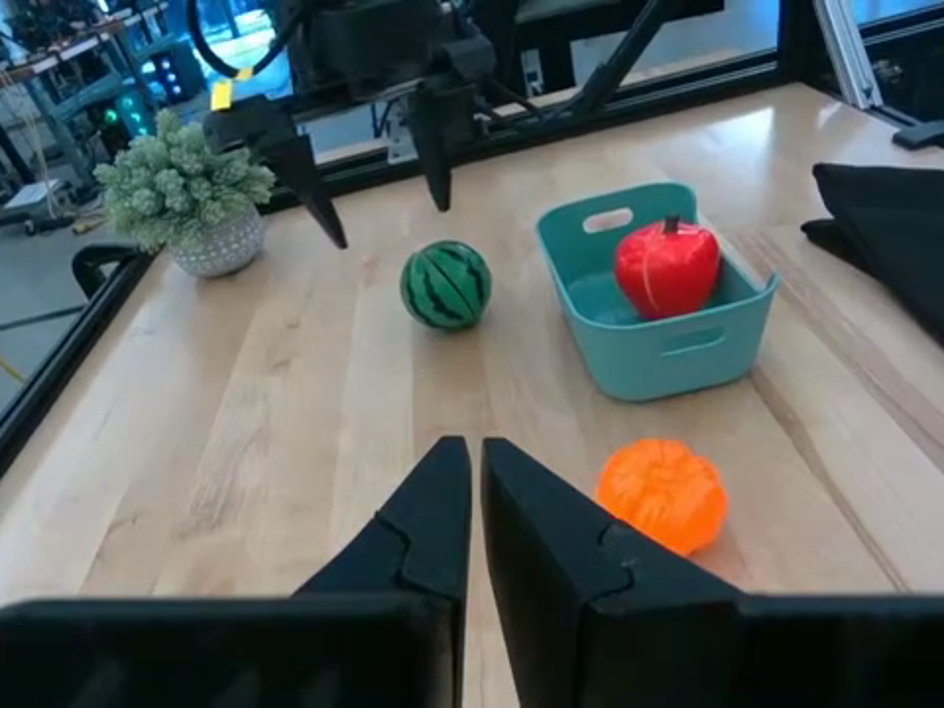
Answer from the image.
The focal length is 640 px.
If a spotlight sweeping sideways lit the striped watermelon first and then the orange ball, which way was it moving, left or right? right
A scanner reads this picture one horizontal line at a time, beginning with the bottom line. Which of the striped watermelon or the orange ball does it reach first? the orange ball
Tapping the orange ball on its right side as the camera sees it: will that move the orange ball away from the striped watermelon? no
If detections are sorted by top-left-origin y in descending order, which comes first, the striped watermelon or the orange ball? the orange ball
